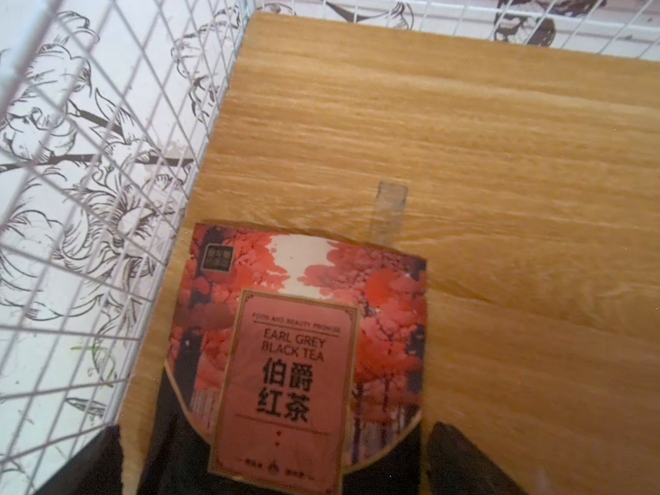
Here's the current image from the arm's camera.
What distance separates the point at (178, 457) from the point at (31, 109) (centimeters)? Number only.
15.7
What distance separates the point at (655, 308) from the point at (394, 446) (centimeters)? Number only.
8.5
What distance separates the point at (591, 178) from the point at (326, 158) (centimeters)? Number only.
8.7
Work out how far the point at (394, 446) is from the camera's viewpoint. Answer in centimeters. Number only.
9.9
